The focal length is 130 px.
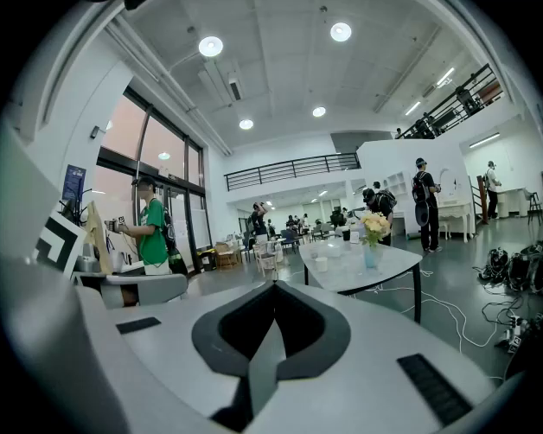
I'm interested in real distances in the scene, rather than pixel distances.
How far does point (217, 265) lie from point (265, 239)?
6.329ft

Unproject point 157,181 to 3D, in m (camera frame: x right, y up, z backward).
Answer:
(-2.681, 0.846, -2.477)

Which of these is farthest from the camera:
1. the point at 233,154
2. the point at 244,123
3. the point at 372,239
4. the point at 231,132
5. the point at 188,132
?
the point at 233,154

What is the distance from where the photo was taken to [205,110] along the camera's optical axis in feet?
11.791

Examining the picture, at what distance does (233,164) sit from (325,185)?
4131 mm

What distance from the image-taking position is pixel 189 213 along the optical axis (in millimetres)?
3397

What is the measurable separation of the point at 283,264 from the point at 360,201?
14.444 feet

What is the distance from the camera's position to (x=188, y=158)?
3813mm

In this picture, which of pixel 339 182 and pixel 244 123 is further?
pixel 339 182

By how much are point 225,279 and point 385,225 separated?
10.140ft

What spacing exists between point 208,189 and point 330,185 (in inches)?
188.65

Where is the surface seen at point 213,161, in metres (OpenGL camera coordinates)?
(-2.273, 2.165, -4.632)

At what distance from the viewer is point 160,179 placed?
8.277 feet

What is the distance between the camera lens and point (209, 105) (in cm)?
348.8

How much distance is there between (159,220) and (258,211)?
85.99 inches

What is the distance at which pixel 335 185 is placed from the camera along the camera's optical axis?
516.0 centimetres

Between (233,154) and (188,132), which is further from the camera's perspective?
(233,154)

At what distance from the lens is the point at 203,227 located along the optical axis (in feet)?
13.472

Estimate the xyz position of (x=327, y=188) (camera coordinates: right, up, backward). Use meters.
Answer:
(2.427, 1.270, -5.350)

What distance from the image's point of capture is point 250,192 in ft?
17.635

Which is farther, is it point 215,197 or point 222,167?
point 222,167

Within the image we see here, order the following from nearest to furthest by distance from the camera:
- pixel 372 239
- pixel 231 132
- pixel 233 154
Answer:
pixel 372 239 → pixel 231 132 → pixel 233 154

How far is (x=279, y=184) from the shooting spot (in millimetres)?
5237
